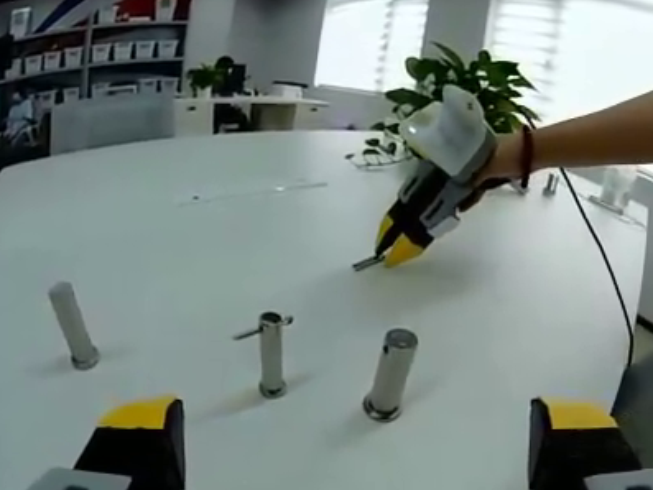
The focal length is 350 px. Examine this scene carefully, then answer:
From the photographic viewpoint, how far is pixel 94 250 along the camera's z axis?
14.00 inches

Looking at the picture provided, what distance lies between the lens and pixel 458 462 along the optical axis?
0.577ft

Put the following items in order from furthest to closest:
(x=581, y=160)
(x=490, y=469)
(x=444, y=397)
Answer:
(x=581, y=160), (x=444, y=397), (x=490, y=469)

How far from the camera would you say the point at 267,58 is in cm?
495.8

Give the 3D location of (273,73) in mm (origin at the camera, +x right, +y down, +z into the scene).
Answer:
(-843, -2643, 4885)

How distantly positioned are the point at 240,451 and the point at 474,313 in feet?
0.844

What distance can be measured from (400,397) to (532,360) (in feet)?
0.494

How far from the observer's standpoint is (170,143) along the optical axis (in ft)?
2.985

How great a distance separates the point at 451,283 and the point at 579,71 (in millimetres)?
2401

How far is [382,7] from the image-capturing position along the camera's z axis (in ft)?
10.044

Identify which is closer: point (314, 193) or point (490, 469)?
point (490, 469)

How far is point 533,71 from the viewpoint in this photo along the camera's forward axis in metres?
1.988

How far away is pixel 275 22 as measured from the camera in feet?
15.307

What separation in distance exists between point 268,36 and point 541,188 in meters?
5.283

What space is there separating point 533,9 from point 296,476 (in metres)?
2.956

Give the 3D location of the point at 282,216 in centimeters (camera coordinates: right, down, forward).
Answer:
(-6.4, -4.1, 49.9)

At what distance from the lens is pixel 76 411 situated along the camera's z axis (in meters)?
0.170

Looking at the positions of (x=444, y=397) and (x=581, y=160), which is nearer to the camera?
(x=444, y=397)

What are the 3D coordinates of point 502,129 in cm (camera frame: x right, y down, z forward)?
(45.4, -30.7, 79.4)

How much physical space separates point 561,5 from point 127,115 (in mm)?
2744

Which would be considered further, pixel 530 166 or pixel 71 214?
pixel 71 214

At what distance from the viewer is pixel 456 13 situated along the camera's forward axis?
91.36 inches

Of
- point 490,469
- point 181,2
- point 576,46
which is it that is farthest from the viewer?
point 181,2
